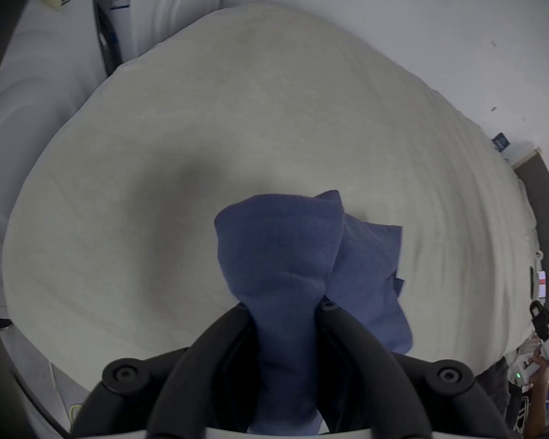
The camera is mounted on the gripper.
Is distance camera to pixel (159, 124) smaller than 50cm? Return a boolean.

true

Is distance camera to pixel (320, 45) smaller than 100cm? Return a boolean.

true

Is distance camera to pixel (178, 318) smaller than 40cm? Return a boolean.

true

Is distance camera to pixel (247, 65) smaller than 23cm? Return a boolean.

false

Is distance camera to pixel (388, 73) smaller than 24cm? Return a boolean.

false

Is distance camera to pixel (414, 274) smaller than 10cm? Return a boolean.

false

